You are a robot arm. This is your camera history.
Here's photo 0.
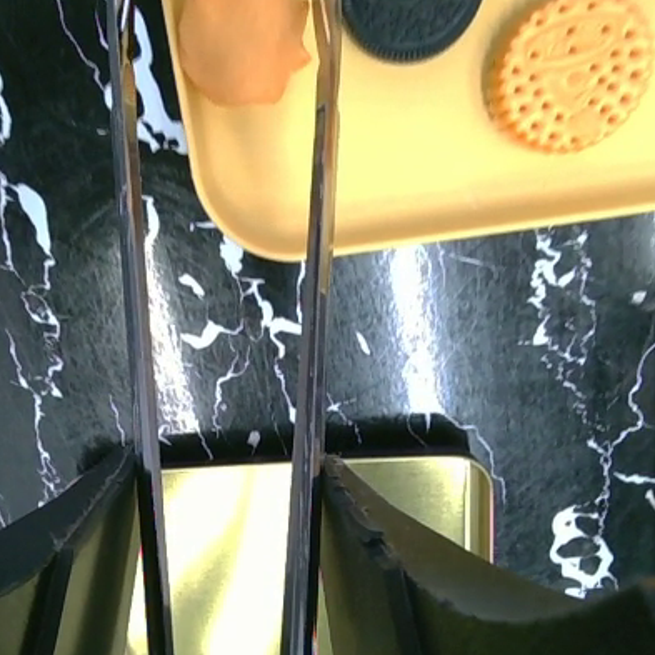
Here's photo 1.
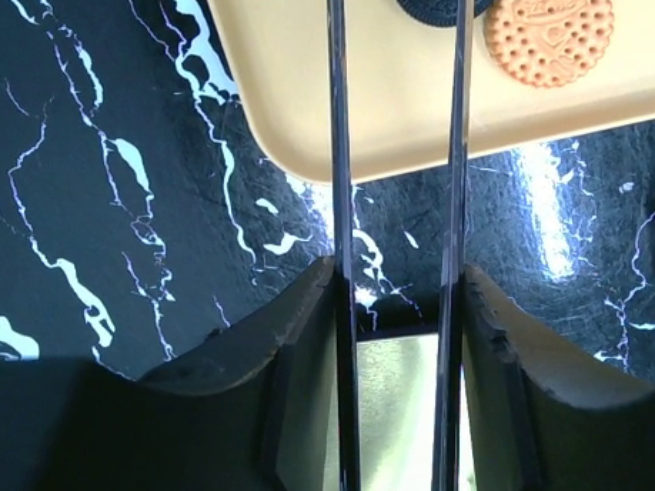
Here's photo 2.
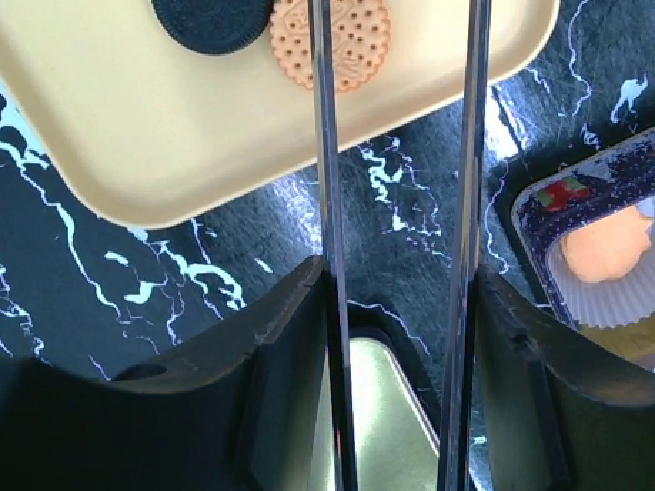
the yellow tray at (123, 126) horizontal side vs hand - Left
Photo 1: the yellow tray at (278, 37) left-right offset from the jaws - Left: 52 mm
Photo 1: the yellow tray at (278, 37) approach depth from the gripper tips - 117 mm
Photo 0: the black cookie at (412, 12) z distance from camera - 199 mm
